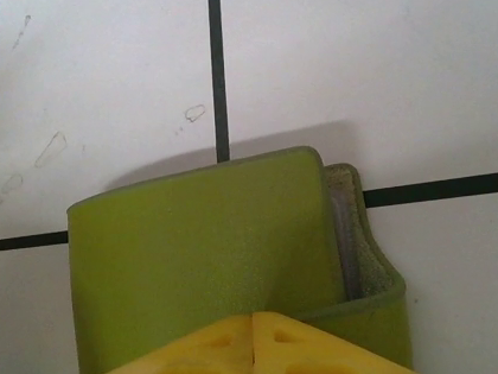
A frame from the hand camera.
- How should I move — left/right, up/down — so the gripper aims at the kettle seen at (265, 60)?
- Not found.
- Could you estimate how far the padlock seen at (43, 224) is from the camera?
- Not in this picture.
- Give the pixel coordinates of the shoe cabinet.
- No shoe cabinet in view.
